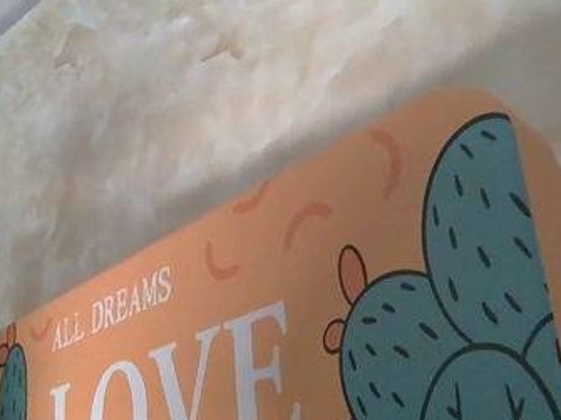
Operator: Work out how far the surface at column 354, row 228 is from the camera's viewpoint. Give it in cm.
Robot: 10.7
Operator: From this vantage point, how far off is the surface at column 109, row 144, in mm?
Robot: 338
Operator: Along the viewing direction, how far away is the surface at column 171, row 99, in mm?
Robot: 306
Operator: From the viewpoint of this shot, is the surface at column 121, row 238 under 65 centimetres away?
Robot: yes
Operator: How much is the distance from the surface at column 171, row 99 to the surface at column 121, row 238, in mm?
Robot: 66
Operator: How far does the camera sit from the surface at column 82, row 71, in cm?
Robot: 38.3
